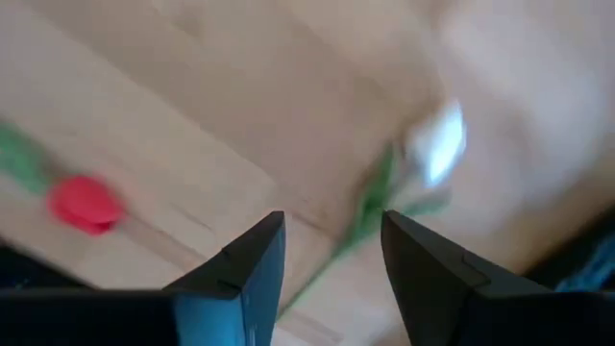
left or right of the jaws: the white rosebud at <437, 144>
right

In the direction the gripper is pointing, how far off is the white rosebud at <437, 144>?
113 millimeters

